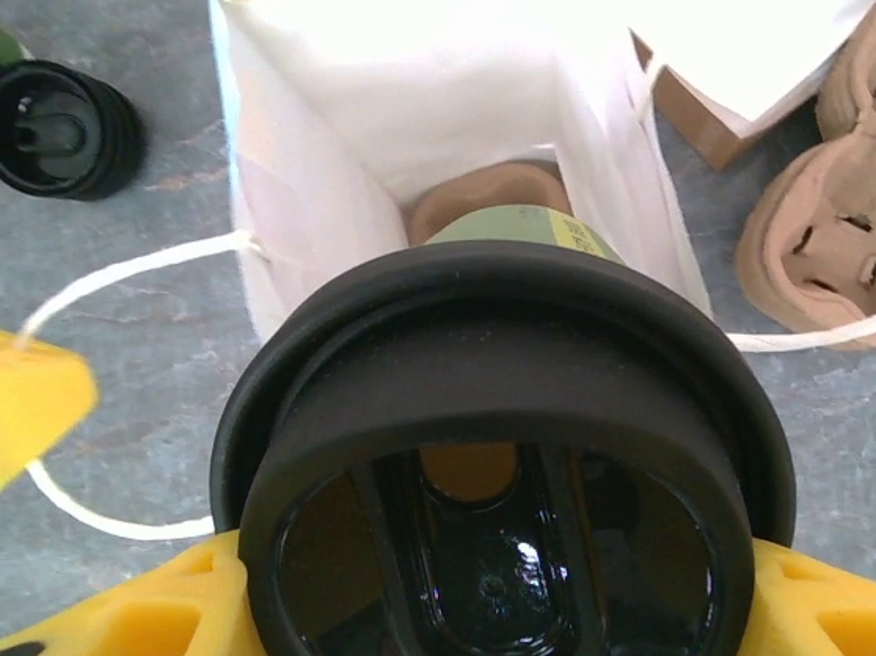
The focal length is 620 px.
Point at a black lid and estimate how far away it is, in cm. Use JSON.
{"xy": [71, 132], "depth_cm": 42.6}
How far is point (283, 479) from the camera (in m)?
0.071
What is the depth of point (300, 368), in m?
0.087
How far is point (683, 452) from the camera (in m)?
0.070
